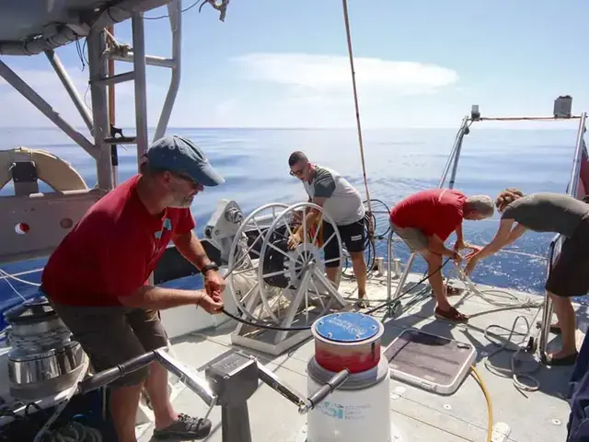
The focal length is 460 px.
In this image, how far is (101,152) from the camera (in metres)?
2.95

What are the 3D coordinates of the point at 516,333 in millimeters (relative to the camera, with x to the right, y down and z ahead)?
(1711, 868, 3523)

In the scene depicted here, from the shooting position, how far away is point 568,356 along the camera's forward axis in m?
2.98

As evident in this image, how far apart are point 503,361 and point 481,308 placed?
105cm

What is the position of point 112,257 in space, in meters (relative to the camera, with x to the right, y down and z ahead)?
(-0.63, 0.13, 1.59)

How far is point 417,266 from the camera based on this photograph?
30.5 feet

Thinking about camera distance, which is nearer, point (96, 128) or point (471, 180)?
point (96, 128)

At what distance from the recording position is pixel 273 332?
11.3ft

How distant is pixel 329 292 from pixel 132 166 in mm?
16697

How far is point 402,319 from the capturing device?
388cm

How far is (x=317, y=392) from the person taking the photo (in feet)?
4.03

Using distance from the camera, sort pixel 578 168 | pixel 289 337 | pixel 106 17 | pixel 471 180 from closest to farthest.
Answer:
pixel 106 17
pixel 289 337
pixel 578 168
pixel 471 180

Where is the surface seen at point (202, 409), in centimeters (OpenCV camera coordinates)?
(-53, 108, 262)

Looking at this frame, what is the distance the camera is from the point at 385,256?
10.1m

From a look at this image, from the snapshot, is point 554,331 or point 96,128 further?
point 554,331

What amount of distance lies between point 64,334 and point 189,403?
35.0 inches

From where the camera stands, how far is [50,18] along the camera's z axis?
8.77 feet

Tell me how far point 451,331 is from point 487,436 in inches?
52.7

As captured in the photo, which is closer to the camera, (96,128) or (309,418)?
(309,418)

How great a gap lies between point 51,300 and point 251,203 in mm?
13234

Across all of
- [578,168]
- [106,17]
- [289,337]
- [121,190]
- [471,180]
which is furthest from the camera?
[471,180]

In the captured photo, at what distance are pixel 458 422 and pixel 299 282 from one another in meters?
1.46

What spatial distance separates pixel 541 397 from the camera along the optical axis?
2.67 meters
